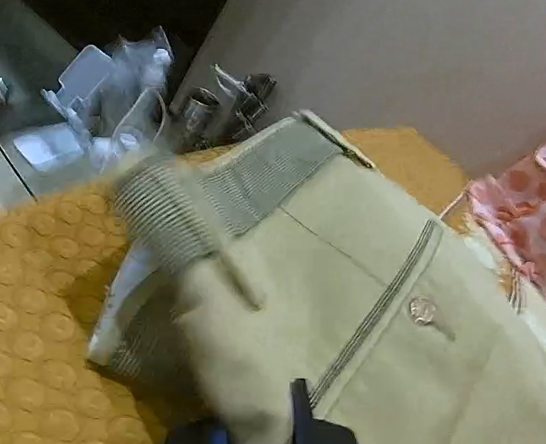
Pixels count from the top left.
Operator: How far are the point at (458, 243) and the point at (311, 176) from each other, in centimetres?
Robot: Around 8.3 centimetres
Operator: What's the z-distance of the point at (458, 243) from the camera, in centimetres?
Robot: Around 20.3 centimetres
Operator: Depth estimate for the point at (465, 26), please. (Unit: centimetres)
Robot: Around 51.3 centimetres
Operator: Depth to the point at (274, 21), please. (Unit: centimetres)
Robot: Around 66.8 centimetres
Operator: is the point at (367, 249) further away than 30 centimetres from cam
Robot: Nope
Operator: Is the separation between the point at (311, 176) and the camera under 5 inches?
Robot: Nope
